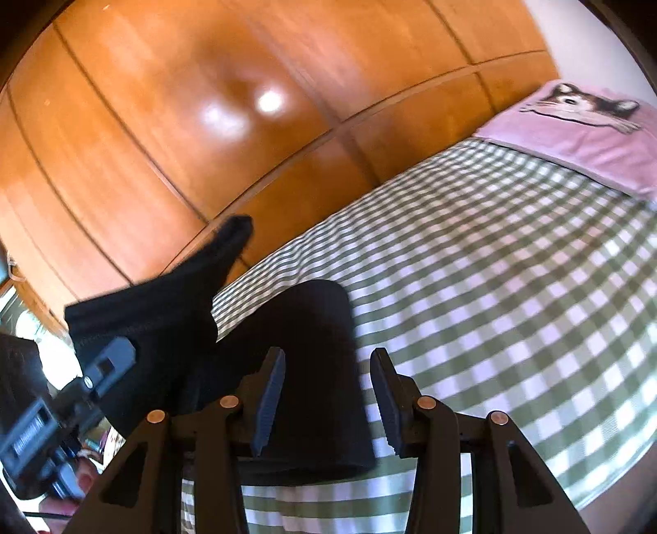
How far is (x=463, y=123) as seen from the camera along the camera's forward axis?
0.420 metres

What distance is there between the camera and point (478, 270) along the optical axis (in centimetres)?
19.4

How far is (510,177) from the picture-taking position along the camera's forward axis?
251 millimetres

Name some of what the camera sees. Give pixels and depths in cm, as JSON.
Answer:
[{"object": "bed", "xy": [492, 287], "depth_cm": 17.2}, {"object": "pants", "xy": [311, 321], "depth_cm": 25.8}]

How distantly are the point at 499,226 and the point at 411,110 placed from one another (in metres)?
0.365

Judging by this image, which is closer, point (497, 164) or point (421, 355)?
point (421, 355)

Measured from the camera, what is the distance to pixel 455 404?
5.09 inches

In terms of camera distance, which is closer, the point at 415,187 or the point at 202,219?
the point at 415,187

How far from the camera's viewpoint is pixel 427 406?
0.071 metres

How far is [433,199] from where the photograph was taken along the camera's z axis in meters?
0.325

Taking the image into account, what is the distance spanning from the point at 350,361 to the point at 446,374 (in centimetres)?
8.0

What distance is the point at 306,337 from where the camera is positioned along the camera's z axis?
0.801ft

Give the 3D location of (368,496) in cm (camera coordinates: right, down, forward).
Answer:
(2.8, 13.1, 11.4)

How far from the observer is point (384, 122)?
43.5 cm

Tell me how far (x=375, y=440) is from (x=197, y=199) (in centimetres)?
58.2

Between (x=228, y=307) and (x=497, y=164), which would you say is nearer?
(x=497, y=164)

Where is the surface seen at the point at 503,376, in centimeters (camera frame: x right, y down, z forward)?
(11.1, 5.7, 12.0)

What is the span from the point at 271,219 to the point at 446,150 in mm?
411
